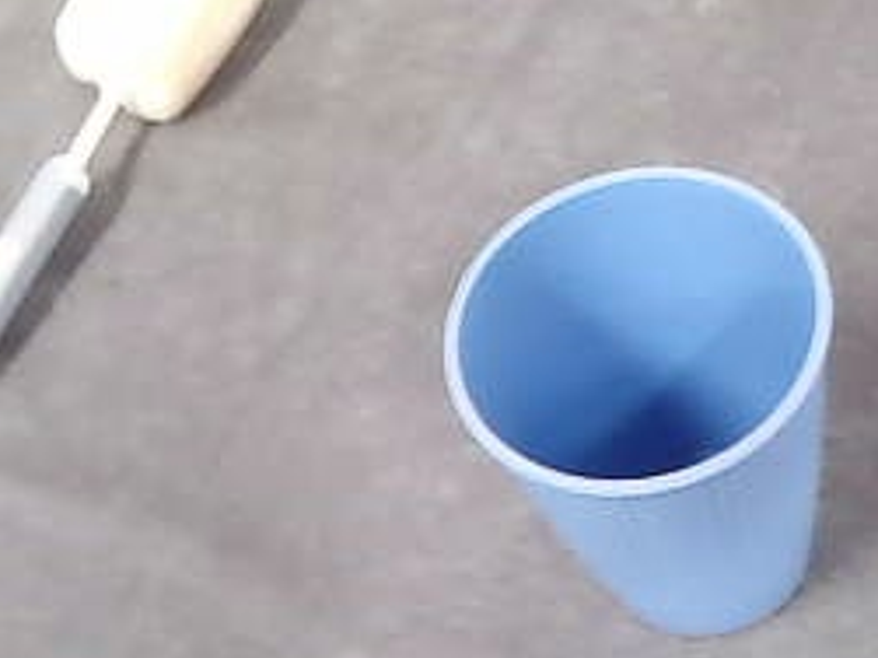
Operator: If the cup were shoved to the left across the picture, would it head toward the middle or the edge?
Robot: The middle.
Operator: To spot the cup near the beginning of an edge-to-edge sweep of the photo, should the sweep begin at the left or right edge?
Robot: Right.
